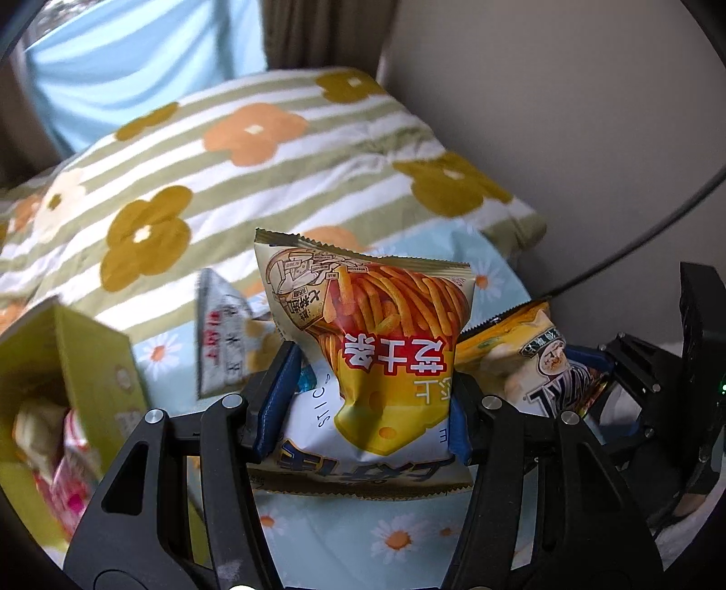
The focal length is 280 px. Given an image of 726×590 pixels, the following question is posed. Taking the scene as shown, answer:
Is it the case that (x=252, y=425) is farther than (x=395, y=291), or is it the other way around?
(x=395, y=291)

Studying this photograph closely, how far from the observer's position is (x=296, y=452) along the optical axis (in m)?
0.073

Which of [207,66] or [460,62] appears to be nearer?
[460,62]

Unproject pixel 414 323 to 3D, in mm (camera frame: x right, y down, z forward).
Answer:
(17, 14, 89)

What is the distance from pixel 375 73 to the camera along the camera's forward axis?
1006mm

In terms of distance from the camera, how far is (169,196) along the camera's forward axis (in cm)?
55.3

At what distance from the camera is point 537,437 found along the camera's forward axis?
62 millimetres

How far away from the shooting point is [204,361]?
20.2cm

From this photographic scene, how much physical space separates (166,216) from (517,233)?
801mm

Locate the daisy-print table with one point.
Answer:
(345, 531)

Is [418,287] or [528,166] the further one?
[528,166]

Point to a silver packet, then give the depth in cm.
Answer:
(223,336), 20.4 cm

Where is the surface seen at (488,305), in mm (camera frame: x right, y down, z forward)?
(162, 34, 331)

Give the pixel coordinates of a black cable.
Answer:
(639, 240)

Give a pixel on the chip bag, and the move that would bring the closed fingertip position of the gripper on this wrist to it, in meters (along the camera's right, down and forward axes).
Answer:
(531,359), offset (0.086, 0.006, -0.013)

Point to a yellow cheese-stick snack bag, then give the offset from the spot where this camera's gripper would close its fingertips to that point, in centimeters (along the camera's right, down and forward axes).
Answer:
(377,336), offset (0.5, -1.7, -4.5)

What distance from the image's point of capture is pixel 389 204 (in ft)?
1.836

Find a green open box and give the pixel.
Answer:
[86, 363]

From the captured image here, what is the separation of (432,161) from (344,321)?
26.95 inches

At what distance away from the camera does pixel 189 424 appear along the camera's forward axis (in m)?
0.066

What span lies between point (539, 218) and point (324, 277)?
2.038 ft

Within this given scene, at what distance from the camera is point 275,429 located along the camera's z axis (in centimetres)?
7.6

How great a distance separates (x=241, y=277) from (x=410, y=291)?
0.487m
